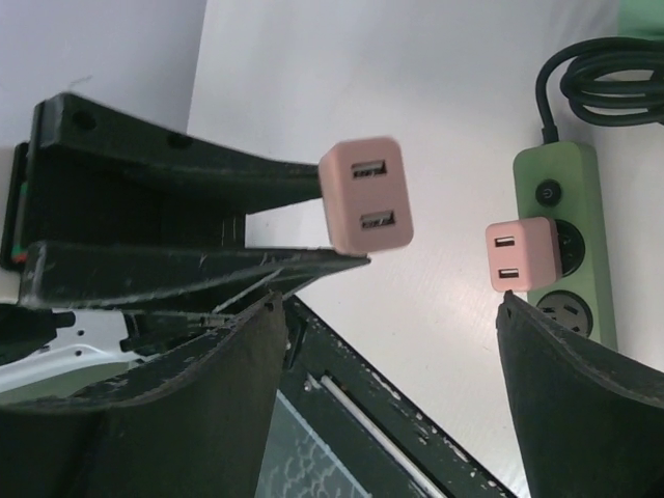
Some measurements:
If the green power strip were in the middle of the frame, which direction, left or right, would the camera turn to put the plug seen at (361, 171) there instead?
left

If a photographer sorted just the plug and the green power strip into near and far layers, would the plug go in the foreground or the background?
the foreground

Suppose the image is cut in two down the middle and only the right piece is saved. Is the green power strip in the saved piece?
yes

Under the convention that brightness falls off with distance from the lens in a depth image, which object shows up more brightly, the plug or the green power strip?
the plug

